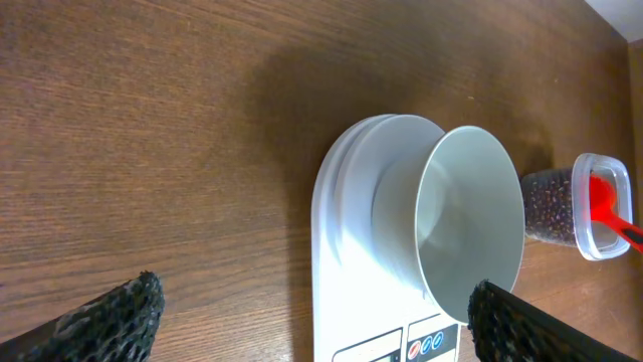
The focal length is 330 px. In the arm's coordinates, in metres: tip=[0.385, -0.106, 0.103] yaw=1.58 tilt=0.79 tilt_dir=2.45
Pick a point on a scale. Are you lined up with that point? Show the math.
Scale: at (351, 250)
Going straight down, the gripper lands at: (212, 257)
Offset right in the picture ≈ 0.076 m
Offset up in the picture ≈ 0.004 m
Picture right, in the arm's axes = (cos(yaw), sin(yaw)) = (cos(1.58), sin(1.58)) = (-0.009, 1.000)
Picture up, in the arm's axes = (-sin(yaw), cos(yaw)) = (-1.000, -0.009)
Move = offset right * picture right + offset up * picture up = 0.076 * (-0.009, 1.000) + 0.004 * (-1.000, -0.009) = (-0.005, 0.076) m
Goal = tip + move = (0.385, -0.106) + (-0.005, 0.076) = (0.380, -0.030) m
Length of the move = sqrt((-0.005)^2 + 0.076^2) = 0.076 m
Lined up (within 0.02 m)? 0.076 >= 0.02, so no
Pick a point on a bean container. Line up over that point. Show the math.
Bean container: at (550, 205)
Going straight down, the gripper lands at: (212, 257)
Offset right in the picture ≈ 0.359 m
Offset up in the picture ≈ 0.043 m
Picture right, in the arm's axes = (cos(yaw), sin(yaw)) = (cos(1.58), sin(1.58)) = (-0.009, 1.000)
Picture up, in the arm's axes = (-sin(yaw), cos(yaw)) = (-1.000, -0.009)
Move = offset right * picture right + offset up * picture up = 0.359 * (-0.009, 1.000) + 0.043 * (-1.000, -0.009) = (-0.046, 0.359) m
Goal = tip + move = (0.385, -0.106) + (-0.046, 0.359) = (0.339, 0.253) m
Length of the move = sqrt((-0.046)^2 + 0.359^2) = 0.362 m
Lined up before moving (within 0.02 m)? 0.362 >= 0.02, so no
